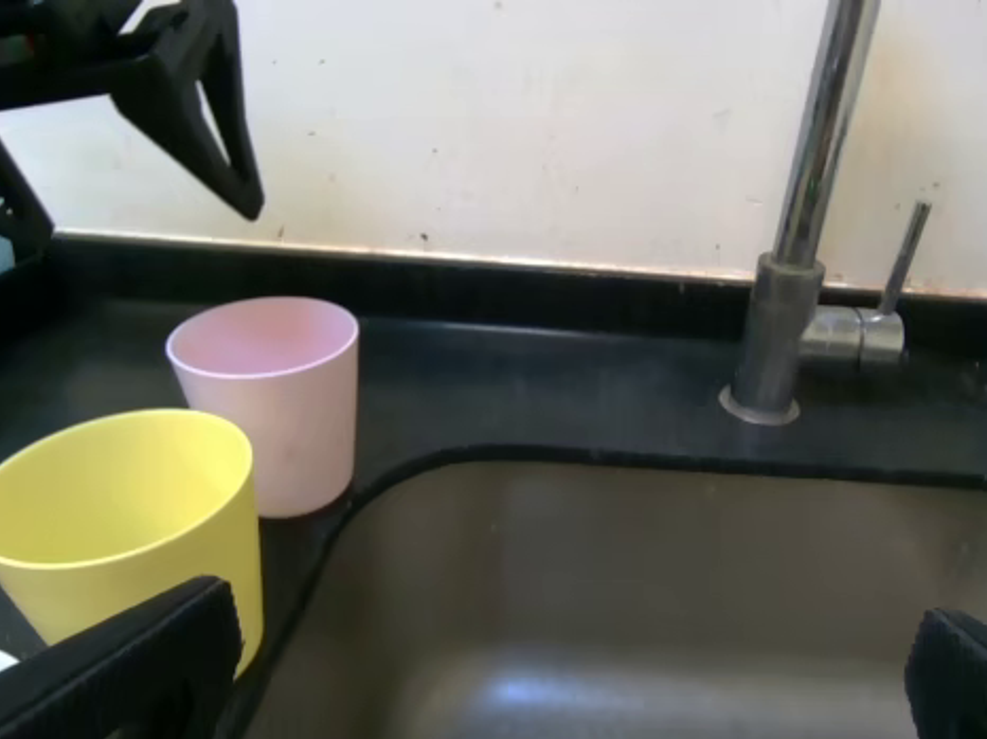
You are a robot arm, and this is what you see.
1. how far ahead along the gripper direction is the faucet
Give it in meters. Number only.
0.290
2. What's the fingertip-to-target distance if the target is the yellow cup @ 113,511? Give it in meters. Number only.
0.220
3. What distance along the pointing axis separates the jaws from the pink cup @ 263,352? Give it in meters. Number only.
0.214
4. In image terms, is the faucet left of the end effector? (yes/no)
no
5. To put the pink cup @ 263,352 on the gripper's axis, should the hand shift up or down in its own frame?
down
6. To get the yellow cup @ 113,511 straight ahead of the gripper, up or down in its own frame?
down
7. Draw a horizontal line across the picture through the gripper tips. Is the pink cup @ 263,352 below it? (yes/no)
no
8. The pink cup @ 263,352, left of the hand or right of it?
left
